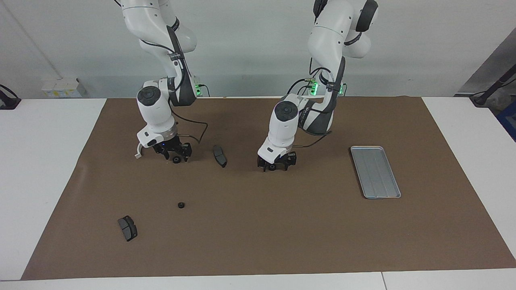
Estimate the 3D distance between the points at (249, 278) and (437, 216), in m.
0.712
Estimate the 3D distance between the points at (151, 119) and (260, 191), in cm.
46.3
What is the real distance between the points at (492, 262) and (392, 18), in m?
1.432
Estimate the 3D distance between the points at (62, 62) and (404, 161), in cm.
219.8
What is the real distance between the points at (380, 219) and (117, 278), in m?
0.899
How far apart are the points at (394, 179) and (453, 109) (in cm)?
59.0
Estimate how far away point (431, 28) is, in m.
1.656
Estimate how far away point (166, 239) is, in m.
0.839
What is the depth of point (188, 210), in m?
0.897
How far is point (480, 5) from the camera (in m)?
1.541
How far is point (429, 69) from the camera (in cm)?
192.5
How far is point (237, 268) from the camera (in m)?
0.789
